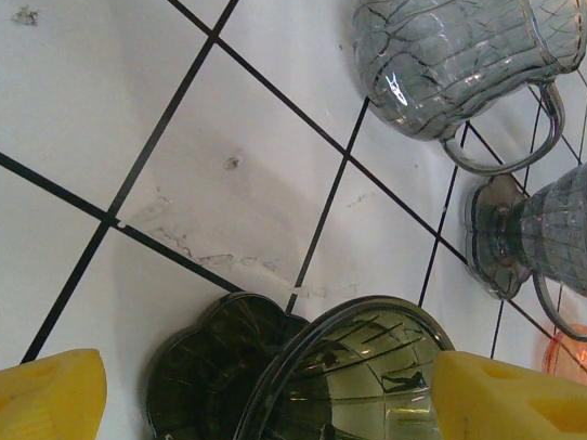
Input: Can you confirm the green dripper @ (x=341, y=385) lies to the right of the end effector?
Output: Yes.
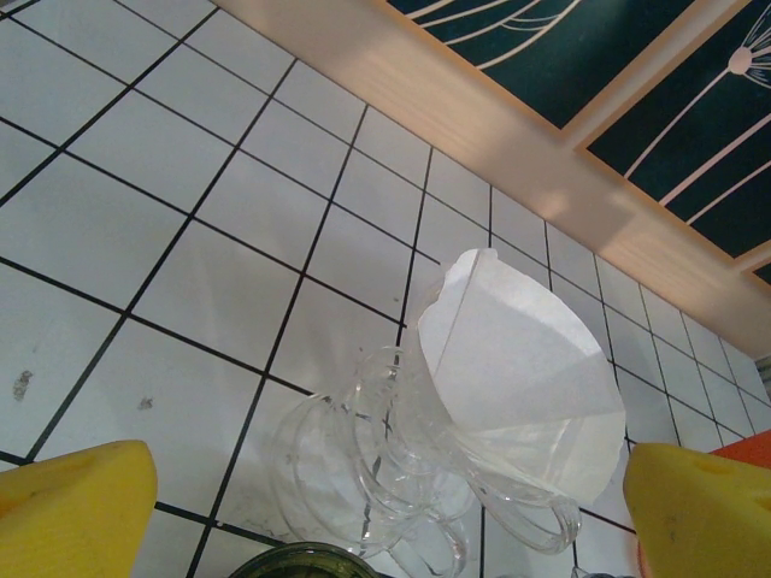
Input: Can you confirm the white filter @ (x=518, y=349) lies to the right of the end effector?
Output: Yes.
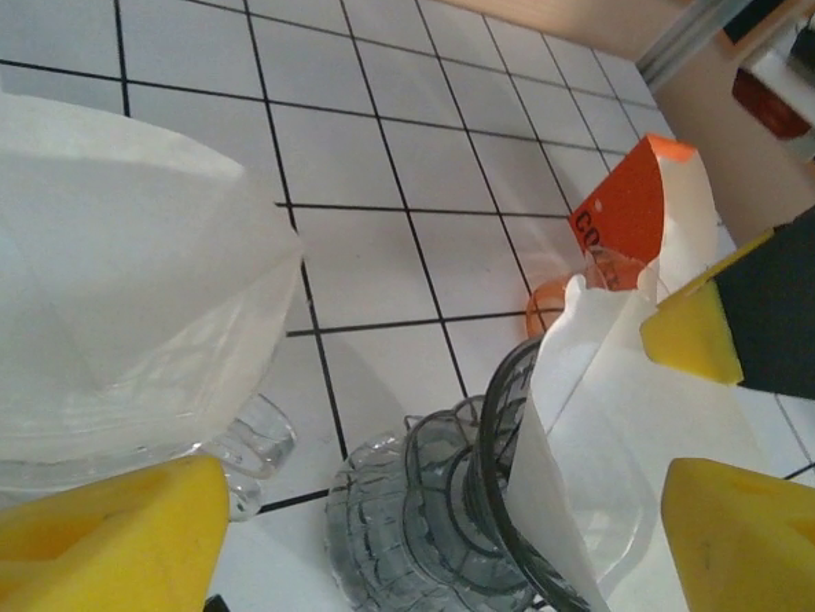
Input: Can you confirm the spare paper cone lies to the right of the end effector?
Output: No.
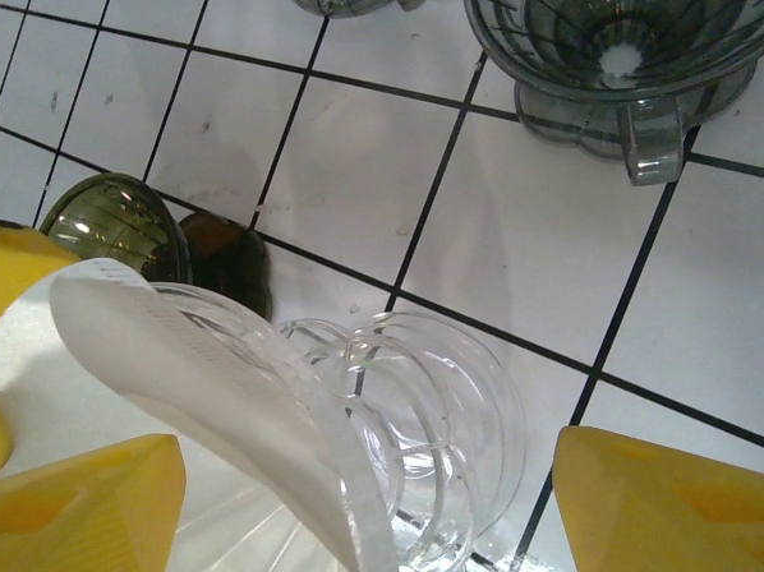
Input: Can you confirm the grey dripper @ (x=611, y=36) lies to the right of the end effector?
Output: Yes.
